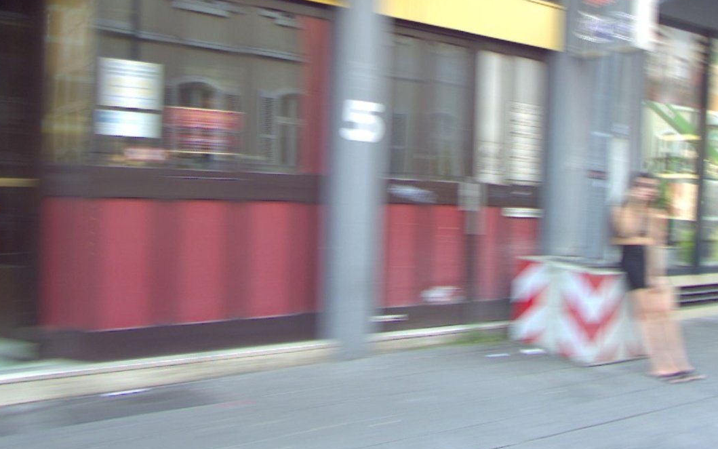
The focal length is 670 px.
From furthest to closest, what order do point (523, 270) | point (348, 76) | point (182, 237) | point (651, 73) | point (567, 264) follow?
point (651, 73) → point (523, 270) → point (567, 264) → point (348, 76) → point (182, 237)

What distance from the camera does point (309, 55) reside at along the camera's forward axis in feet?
16.7

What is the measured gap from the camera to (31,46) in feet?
16.4

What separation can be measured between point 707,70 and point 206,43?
5690 mm

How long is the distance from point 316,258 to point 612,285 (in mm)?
2484

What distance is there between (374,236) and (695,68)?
465 centimetres

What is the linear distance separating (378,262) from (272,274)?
101cm

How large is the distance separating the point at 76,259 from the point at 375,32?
2.74 metres

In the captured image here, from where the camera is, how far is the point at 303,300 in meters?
5.24

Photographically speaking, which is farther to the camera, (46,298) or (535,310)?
(535,310)

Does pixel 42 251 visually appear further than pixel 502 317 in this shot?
No

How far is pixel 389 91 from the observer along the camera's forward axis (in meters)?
8.68

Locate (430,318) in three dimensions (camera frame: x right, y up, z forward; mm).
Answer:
(630, -797, 6002)

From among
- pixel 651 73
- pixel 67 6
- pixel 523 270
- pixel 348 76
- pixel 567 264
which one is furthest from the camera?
pixel 651 73

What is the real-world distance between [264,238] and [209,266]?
1.61 ft

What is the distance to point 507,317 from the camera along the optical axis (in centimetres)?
621

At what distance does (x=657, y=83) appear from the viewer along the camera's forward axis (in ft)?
24.2

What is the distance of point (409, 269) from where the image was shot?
228 inches

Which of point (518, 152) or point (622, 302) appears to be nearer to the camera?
point (622, 302)

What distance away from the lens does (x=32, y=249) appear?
17.0ft

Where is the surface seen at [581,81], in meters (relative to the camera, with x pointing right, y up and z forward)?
(2.15, 1.33, 6.61)

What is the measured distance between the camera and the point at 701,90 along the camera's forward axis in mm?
7820

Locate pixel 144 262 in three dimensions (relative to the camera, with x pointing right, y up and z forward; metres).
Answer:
(-1.45, -0.25, 4.42)
